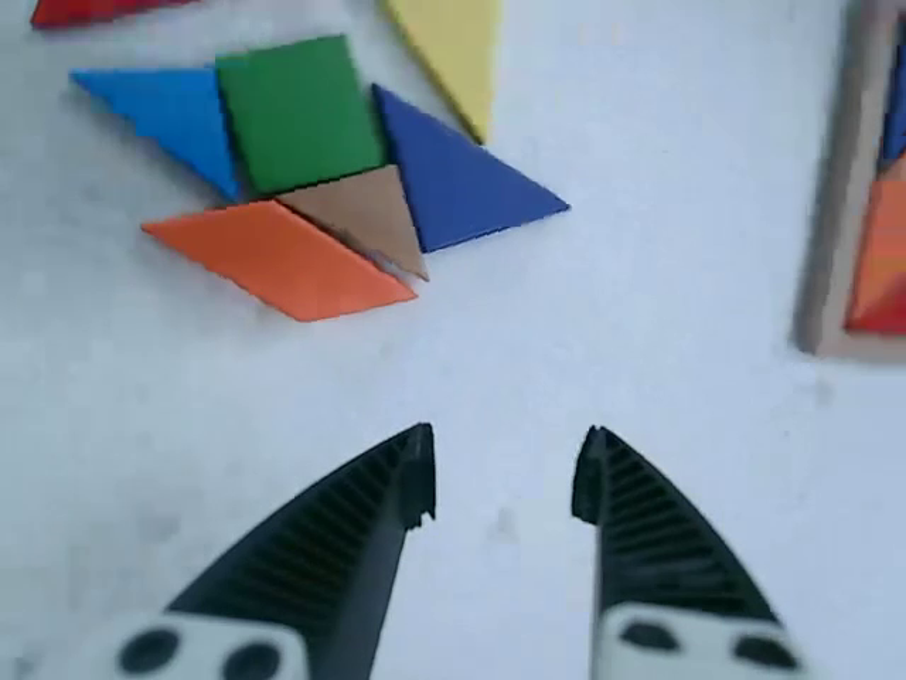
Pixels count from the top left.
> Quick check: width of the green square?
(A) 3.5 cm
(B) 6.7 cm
(A) 3.5 cm
